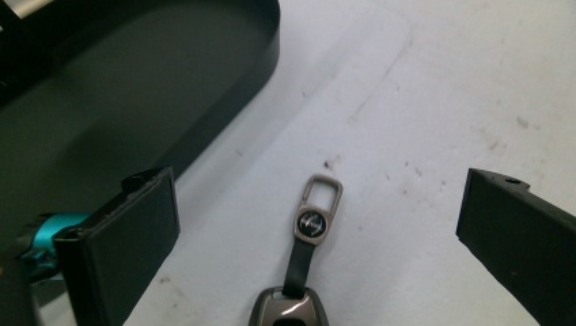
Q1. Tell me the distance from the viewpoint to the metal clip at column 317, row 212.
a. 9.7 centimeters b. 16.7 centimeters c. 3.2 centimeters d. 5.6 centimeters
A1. b

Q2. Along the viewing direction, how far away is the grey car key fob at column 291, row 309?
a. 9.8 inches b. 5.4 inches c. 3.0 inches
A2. b

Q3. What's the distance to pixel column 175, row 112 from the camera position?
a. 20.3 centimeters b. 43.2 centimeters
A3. a

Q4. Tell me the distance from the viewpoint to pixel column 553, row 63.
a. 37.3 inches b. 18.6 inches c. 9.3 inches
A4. c

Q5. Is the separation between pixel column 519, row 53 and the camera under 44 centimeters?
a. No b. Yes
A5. b

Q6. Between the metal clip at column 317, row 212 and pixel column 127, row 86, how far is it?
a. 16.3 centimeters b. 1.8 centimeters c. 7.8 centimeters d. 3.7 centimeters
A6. a

